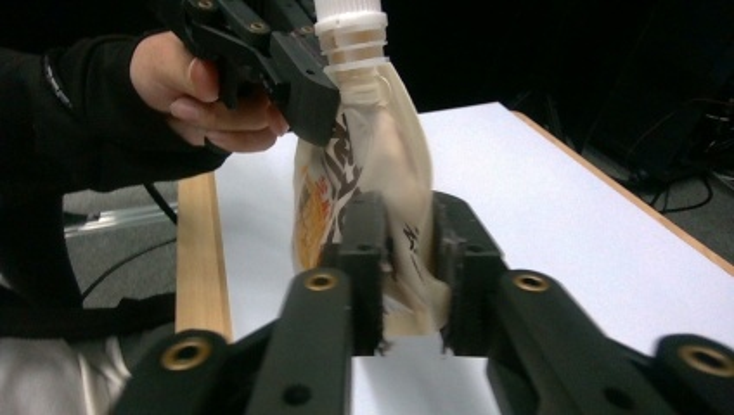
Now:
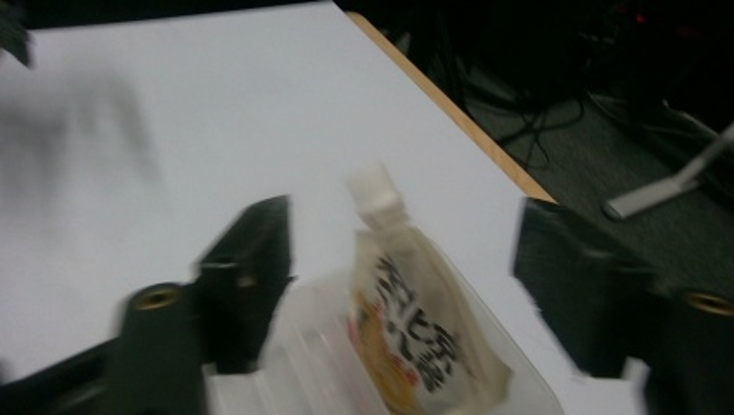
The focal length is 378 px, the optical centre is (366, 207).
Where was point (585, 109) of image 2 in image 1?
[714, 191]
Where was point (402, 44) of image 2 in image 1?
hidden
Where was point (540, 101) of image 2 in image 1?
[661, 182]
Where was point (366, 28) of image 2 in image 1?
[534, 127]
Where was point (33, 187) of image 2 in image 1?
hidden
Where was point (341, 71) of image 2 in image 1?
[532, 171]
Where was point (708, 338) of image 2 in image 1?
on the gripper
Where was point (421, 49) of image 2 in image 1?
hidden
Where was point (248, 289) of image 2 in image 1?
on the gripper
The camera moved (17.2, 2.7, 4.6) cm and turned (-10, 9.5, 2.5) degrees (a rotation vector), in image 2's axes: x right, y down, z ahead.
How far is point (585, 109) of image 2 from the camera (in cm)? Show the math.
In image 1: (714, 191)
Lens distortion: small
Without the rotation = (714, 191) rotated by (10, -9.5, -2.5) degrees = (617, 117)
Parallax in x = 617 - 585 = 32 px
Pixels from centre = 617 - 366 = 251 px
Depth = (focal length * move right - pixels from centre * move ahead) / parallax = (378 * 17.2 - 251 * 4.6) / 32 = (6501.6 - 1154.6) / 32 = 5347 / 32 = 167.1 cm
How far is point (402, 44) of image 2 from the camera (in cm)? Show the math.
In image 1: hidden, so can't triangulate
Estimated depth: about 158.7 cm
